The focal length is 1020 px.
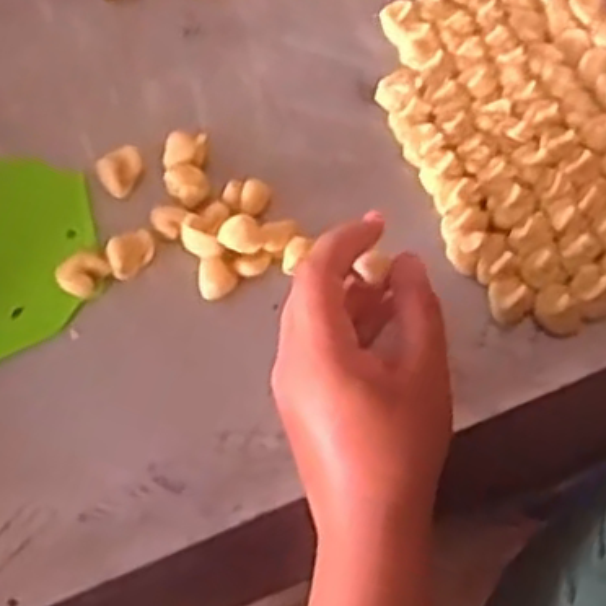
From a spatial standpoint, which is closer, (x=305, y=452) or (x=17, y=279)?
(x=305, y=452)

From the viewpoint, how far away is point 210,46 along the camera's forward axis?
1.933 feet

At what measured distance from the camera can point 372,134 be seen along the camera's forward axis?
570mm

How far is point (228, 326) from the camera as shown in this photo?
538mm

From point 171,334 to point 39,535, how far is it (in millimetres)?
117

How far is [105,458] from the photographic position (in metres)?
0.524

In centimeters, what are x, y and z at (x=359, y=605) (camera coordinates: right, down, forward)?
(2.3, 12.3, 42.4)

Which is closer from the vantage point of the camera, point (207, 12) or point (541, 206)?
point (541, 206)

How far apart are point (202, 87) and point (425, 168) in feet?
0.452

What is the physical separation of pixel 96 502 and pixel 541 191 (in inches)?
10.99

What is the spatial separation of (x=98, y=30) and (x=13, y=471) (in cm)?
24.9

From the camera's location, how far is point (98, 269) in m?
0.533

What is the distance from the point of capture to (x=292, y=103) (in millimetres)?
576

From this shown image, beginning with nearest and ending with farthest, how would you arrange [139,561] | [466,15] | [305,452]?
[305,452]
[139,561]
[466,15]

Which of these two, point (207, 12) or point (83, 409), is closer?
point (83, 409)

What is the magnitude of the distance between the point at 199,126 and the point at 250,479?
0.199 meters

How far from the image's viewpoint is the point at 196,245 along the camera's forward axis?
0.531 metres

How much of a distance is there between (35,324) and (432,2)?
282 millimetres

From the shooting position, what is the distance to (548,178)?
0.539 m

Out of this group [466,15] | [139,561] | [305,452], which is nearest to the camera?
[305,452]

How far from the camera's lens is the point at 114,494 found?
52.0 cm

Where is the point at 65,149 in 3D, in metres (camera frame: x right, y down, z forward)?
(-0.129, -0.084, 0.564)

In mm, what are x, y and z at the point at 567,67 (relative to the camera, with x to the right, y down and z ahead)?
(147, -131, 557)
